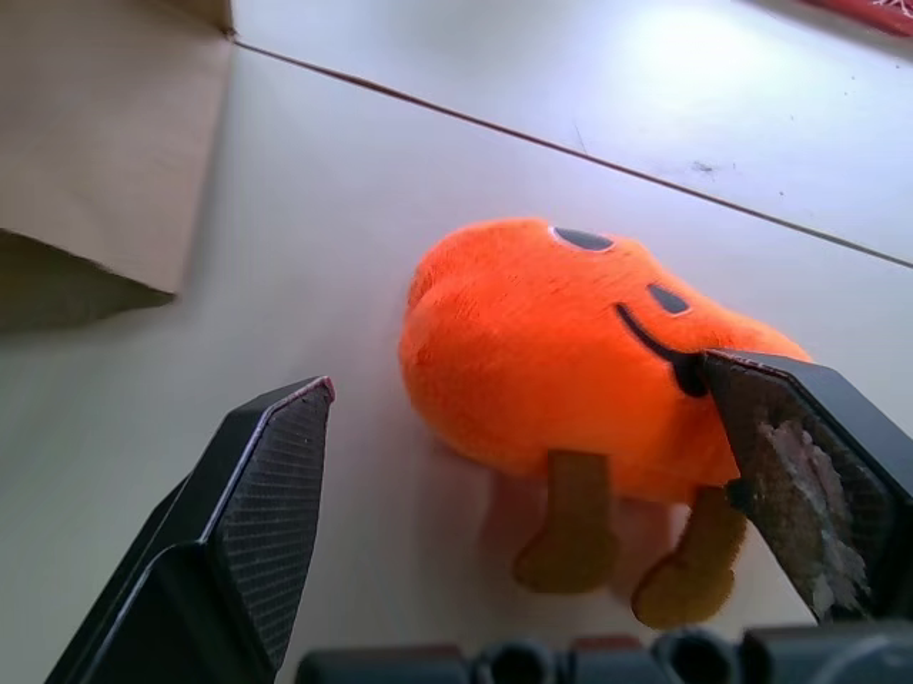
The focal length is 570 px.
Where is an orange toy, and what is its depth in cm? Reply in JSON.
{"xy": [569, 365], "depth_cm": 10.6}
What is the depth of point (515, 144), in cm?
20.2
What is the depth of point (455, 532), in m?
0.124
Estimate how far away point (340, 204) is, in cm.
17.3
